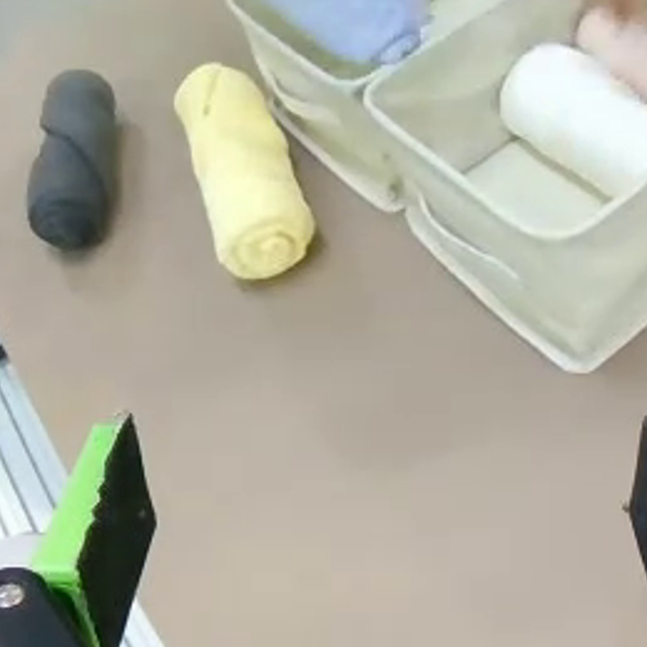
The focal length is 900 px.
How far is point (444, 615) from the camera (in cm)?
51.8
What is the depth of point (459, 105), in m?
0.711
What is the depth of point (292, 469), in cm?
61.9
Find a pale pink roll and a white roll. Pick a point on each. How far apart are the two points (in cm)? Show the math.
Pale pink roll: at (645, 51), depth ≈ 68.9 cm
White roll: at (561, 100), depth ≈ 68.2 cm
Difference across the image ≈ 8.3 cm
Depth difference = 68.9 - 68.2 = 0.7 cm
Straight-line distance = √(difference across the image² + depth difference²) = √(8.3² + 0.7²) = 8.3 cm
